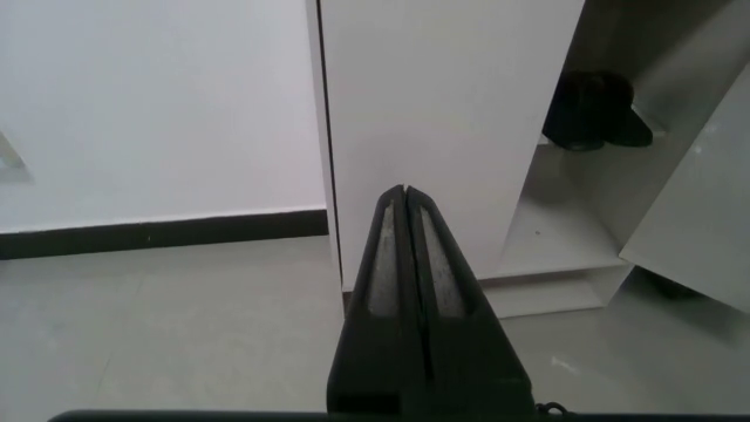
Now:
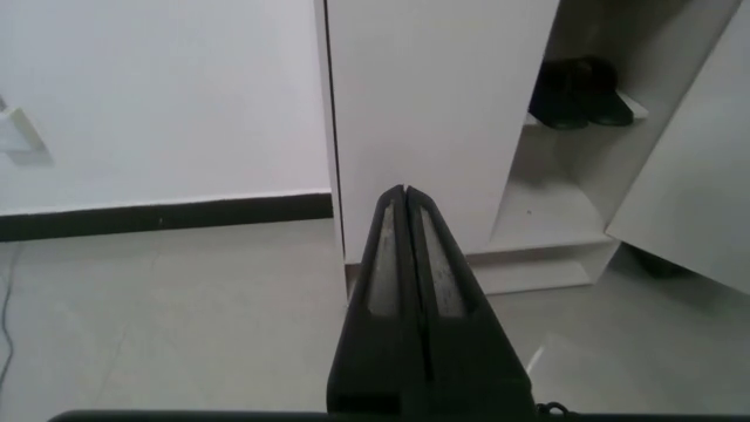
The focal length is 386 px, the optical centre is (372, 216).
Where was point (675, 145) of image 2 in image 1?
[699, 169]
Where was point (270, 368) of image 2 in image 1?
[262, 402]
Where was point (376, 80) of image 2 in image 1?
[377, 102]
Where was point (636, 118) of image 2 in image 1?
[655, 138]
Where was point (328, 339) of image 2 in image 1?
[325, 369]
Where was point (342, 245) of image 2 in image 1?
[340, 274]
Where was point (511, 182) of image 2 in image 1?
[523, 199]
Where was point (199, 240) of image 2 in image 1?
[190, 260]
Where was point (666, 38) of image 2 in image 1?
[689, 52]
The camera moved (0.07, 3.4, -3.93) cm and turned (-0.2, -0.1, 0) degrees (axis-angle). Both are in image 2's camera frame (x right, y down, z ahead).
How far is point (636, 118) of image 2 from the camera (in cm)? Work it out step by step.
Same point in image 1: (655, 138)
Lens distortion: small
With the camera's turn undone = (655, 138) rotated by (0.2, 0.1, 0) degrees = (656, 136)
Shift in x = 656 − 636 = 20 px
Pixels from centre = 656 − 372 = 284 px
Depth = (focal length × move right − pixels from centre × move ahead) ÷ shift = (386 × 0.07 − 284 × (-3.93)) ÷ 20 = (27.02 − (-1116.12)) ÷ 20 = 1143.14 ÷ 20 = 57.2 cm
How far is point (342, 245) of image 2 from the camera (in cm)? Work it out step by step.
Same point in image 1: (340, 274)
Lens distortion: small
With the camera's turn undone = (340, 274) rotated by (0.2, 0.1, 0) degrees = (341, 273)
Shift in y = 273 − 245 = 28 px
Pixels from centre = 273 − 216 = 57 px
Depth = (focal length × move down − pixels from centre × move ahead) ÷ shift = (386 × 3.4 − 57 × (-3.93)) ÷ 28 = (1312.4 − (-224.01)) ÷ 28 = 1536.41 ÷ 28 = 54.9 cm
